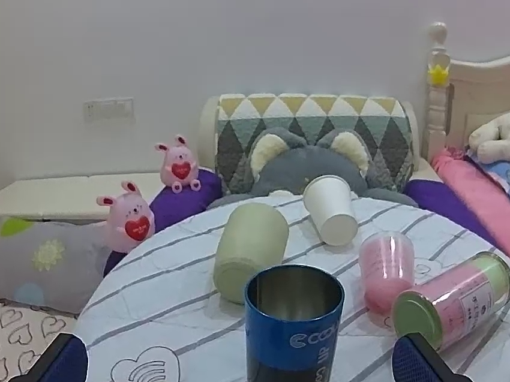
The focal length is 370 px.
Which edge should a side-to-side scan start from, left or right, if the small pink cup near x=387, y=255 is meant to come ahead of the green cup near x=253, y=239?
right
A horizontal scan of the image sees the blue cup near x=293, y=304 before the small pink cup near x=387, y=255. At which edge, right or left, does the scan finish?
right
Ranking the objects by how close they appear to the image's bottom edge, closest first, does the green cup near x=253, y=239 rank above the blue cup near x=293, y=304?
no
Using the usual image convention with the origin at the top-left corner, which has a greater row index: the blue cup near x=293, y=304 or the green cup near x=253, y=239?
the blue cup
